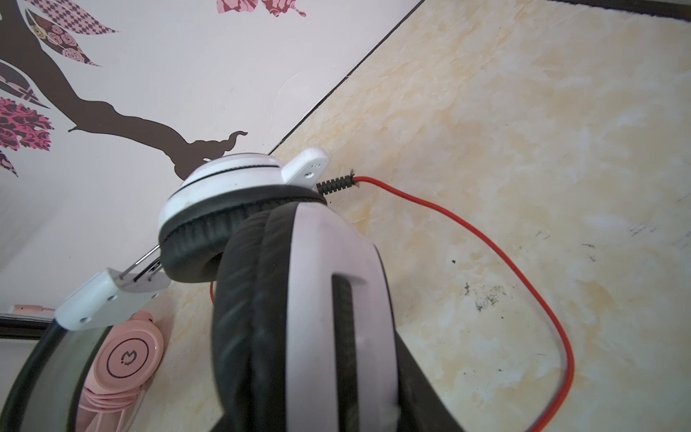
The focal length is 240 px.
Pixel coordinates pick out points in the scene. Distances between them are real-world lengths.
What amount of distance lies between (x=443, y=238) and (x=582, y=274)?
98 mm

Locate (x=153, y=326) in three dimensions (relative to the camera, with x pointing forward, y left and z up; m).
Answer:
(0.422, 0.316, -0.199)

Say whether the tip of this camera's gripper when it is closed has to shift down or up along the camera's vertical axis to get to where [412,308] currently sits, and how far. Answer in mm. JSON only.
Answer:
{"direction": "down", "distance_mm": 42}

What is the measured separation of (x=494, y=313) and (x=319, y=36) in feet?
1.59

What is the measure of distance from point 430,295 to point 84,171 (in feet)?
2.05

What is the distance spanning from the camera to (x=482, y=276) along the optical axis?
20.8 centimetres

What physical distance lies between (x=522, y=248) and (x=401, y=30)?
0.40 meters

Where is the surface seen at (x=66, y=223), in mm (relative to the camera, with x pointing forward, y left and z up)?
(502, 557, -38)

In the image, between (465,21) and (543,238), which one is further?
(465,21)

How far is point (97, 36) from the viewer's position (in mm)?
357

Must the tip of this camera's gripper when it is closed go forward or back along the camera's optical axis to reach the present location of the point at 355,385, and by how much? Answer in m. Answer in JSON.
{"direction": "back", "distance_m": 0.042}

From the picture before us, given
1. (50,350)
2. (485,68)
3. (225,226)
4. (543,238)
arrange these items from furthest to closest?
(485,68), (543,238), (50,350), (225,226)

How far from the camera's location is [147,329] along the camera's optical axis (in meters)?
0.41

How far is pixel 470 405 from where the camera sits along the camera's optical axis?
17.9 cm

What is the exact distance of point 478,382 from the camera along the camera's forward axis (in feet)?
0.60

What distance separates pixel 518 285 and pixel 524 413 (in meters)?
0.08

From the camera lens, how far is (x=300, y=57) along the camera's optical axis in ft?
1.53

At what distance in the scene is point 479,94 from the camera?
28.5 cm

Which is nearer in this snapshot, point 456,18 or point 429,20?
point 456,18

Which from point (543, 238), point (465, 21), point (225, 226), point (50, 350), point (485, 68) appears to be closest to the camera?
point (225, 226)

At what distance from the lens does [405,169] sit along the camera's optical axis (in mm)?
300

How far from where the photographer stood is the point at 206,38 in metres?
0.40

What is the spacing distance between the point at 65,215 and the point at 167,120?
11.44 inches

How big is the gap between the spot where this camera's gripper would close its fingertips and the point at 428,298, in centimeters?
16.0

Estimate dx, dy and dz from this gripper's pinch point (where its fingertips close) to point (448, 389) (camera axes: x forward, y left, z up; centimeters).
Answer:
(9.6, -9.0, -8.6)

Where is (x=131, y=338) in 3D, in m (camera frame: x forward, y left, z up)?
(0.394, 0.332, -0.205)
